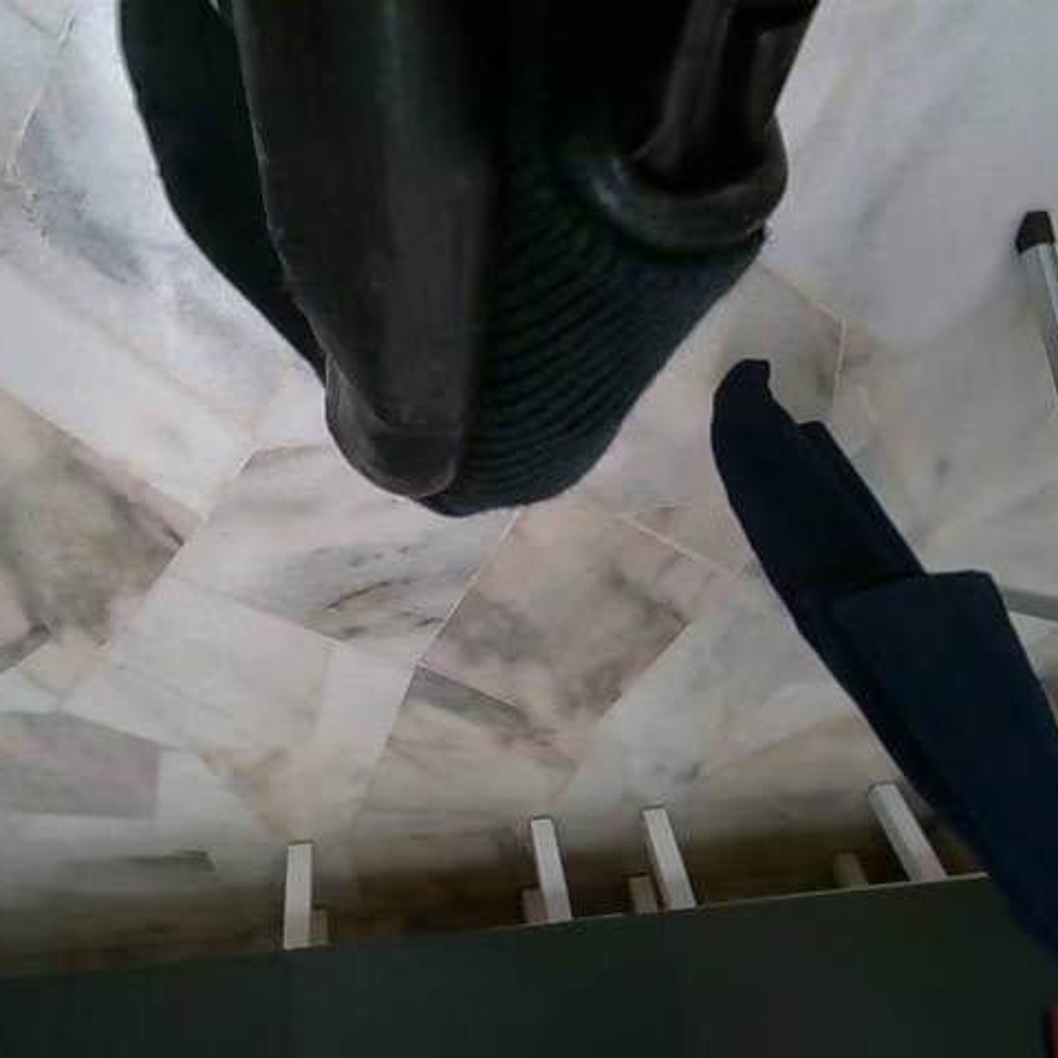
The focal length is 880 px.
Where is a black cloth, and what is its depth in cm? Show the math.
Pixel: (922, 649)
Endpoints: (887, 747), (1024, 654)
Apparent size = sqrt((1024 - 887)**2 + (747 - 654)**2) = 166 px
Actual size ~ 7.8 cm
Distance from the camera = focal length * actual size / apparent size = 880 * 7.8 / 166 = 41.3 cm
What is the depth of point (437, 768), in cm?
130.8
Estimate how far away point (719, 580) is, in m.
1.093
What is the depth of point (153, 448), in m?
0.878
